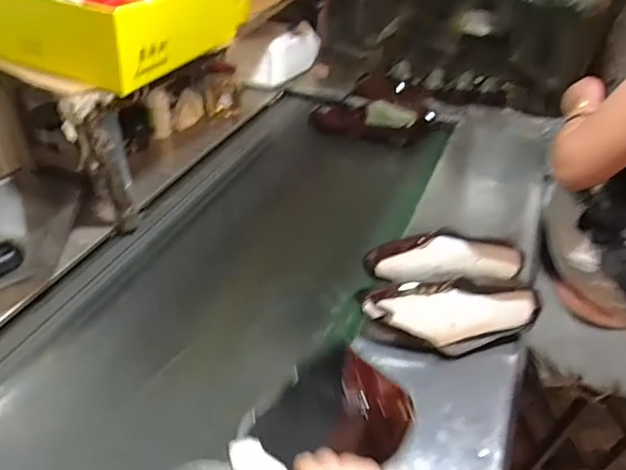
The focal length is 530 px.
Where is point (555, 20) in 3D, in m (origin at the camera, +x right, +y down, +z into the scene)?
(0.611, -0.541, 1.335)

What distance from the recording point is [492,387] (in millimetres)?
735

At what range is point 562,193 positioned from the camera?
3.467 feet

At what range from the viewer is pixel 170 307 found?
2.683 feet

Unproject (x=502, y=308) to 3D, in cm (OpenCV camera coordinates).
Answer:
(28.3, 11.0, 79.2)

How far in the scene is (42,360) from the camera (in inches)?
29.60

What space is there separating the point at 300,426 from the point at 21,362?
0.407 metres

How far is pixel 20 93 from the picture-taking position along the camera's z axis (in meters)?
0.862

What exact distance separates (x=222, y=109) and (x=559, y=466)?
4.246ft

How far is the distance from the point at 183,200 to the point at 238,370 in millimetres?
428

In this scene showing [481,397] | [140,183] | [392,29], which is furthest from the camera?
[392,29]

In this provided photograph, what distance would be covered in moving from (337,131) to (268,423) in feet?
2.450

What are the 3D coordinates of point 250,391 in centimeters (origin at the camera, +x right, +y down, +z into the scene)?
(-8.5, 21.3, 72.1)

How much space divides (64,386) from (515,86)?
4.681 feet

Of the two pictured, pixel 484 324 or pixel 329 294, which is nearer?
pixel 484 324

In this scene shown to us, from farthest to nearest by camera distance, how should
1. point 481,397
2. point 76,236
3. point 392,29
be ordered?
point 392,29
point 76,236
point 481,397

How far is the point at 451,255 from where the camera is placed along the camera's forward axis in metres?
0.834

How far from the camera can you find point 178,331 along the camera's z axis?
0.794m

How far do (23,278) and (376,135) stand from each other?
0.807 metres

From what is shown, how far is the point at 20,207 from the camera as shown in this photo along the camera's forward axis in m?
0.932

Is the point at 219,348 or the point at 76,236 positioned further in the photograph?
the point at 76,236

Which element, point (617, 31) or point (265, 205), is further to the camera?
point (617, 31)

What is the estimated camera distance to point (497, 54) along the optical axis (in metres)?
1.511
